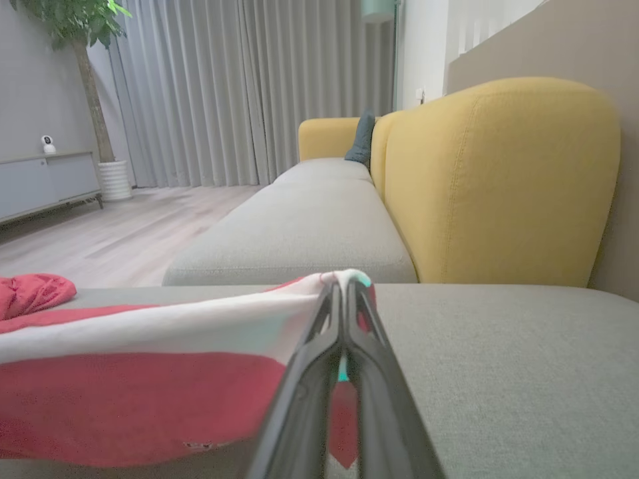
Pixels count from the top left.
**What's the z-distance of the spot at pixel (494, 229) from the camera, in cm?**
56.4 cm from the camera.

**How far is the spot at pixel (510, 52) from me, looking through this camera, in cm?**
100.5 cm or so.

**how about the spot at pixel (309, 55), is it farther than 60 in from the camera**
Yes.

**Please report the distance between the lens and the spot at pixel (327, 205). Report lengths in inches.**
41.7 in, roughly.

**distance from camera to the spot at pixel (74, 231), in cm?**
236.0 cm from the camera.

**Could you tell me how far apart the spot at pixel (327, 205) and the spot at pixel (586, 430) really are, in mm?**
Looks like 891 mm.

